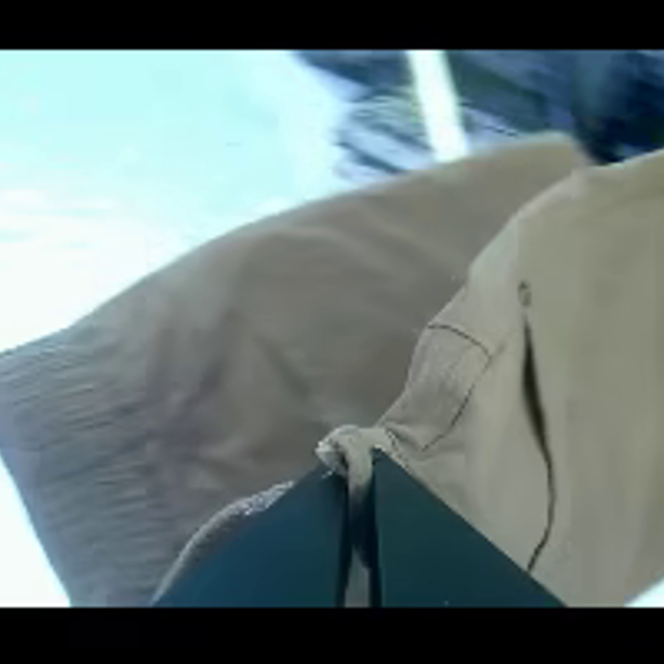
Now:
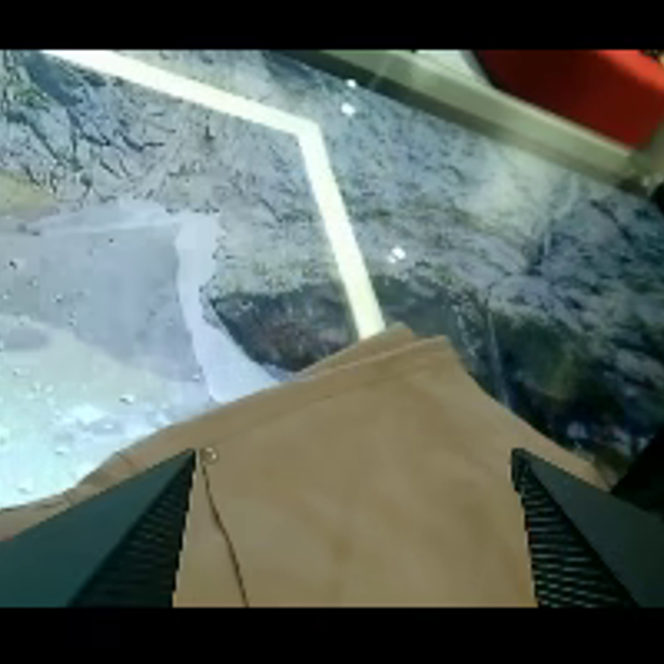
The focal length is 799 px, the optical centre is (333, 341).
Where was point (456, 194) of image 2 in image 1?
out of view
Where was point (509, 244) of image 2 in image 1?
out of view
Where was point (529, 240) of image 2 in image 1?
out of view
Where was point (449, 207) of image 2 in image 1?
out of view
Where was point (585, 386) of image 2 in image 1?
out of view
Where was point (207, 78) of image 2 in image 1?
out of view
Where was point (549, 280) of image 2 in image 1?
out of view
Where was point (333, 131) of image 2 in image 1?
out of view
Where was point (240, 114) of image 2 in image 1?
out of view
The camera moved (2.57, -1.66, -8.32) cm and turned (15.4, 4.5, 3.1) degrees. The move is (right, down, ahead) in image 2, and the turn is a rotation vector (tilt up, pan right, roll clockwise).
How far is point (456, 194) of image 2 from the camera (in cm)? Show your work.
In image 1: out of view, so can't triangulate
Depth ≈ 84.4 cm
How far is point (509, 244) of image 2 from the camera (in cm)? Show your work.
In image 1: out of view, so can't triangulate
Depth ≈ 82.6 cm
